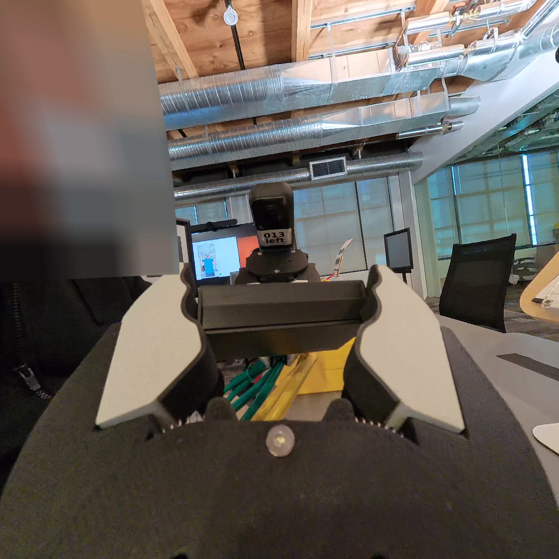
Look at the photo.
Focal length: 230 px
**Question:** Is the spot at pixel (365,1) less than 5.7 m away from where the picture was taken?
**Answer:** Yes

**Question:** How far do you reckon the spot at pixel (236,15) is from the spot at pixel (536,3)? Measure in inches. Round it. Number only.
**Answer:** 111

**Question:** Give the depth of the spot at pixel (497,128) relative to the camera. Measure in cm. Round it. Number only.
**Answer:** 301

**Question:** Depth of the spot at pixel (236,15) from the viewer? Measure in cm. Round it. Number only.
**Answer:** 203

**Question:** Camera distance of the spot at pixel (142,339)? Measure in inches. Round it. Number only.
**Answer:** 3

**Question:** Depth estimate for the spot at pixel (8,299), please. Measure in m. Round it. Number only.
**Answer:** 0.26

